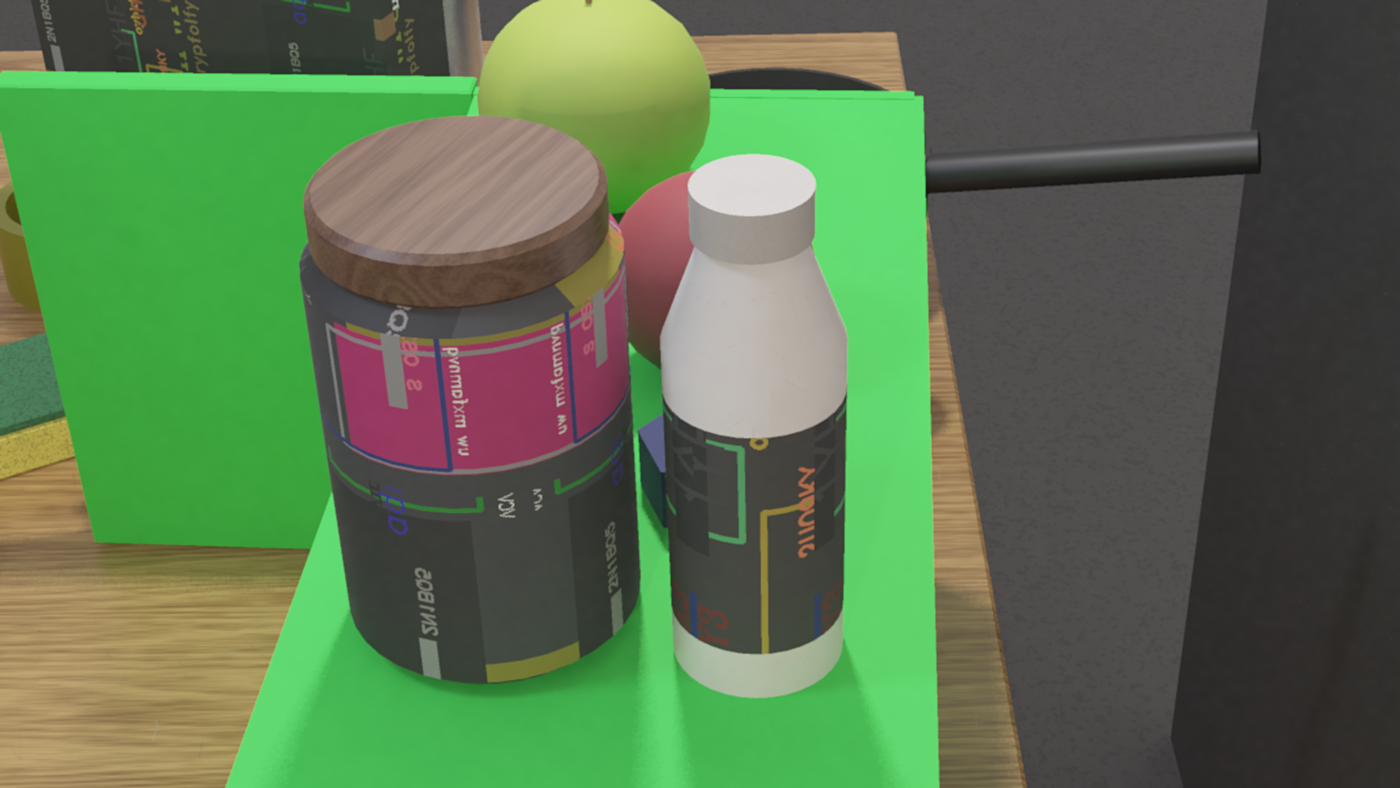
Prompt: Estimate the real-world distance between the jar located at [475, 394] and the bottle located at [755, 436].
A: 2.7 inches
B: 1.5 inches
C: 0.8 inches
Response: A

Prompt: how far is it pixel [294, 476] to pixel [545, 675]
A: 17.2 inches
B: 27.2 inches
Response: A

Prompt: What is the depth value of the jar located at [475, 394]?
A: 20.3 inches
B: 9.3 inches
Response: A

